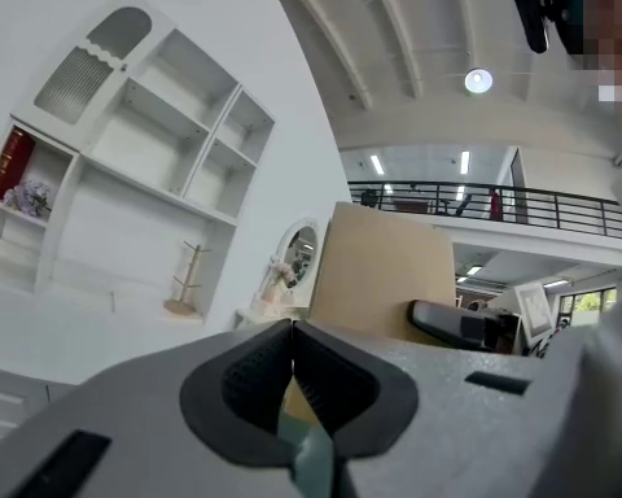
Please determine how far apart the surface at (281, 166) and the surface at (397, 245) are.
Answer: Around 1338mm.
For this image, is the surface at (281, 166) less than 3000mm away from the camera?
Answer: yes
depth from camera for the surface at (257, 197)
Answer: Roughly 1223mm.
